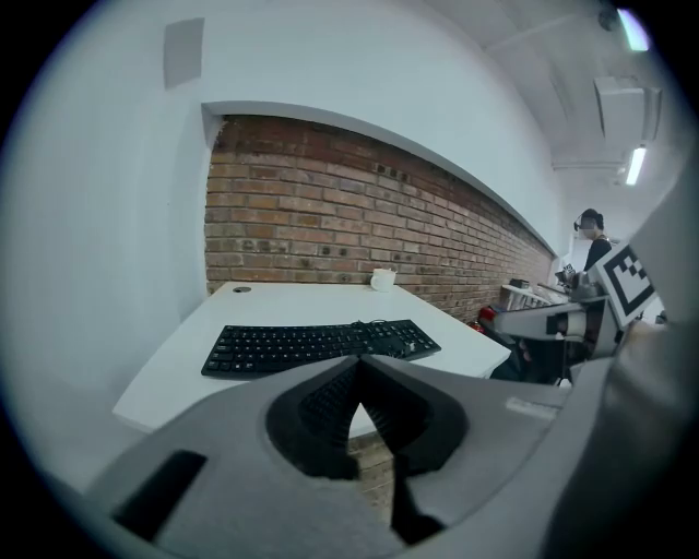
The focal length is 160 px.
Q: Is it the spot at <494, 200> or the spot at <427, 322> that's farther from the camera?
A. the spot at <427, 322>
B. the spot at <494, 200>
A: B
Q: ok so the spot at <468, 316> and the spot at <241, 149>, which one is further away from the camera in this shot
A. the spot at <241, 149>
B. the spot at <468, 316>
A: B
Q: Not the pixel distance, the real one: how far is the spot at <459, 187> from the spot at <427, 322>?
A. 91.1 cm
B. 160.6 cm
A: A
